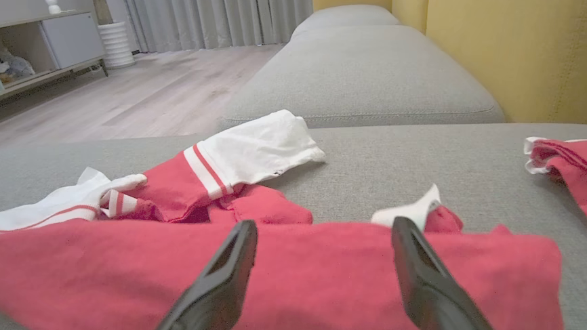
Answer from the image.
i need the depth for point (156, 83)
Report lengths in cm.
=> Maybe 249.7 cm.
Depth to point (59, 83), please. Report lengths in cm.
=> I'd say 286.0 cm.
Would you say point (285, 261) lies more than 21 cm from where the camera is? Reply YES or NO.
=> NO.
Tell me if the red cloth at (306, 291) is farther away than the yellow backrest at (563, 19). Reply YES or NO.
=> NO.
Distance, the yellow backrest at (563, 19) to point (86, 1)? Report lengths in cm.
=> My estimate is 359.9 cm.
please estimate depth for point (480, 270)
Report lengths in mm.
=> It's 134 mm away.
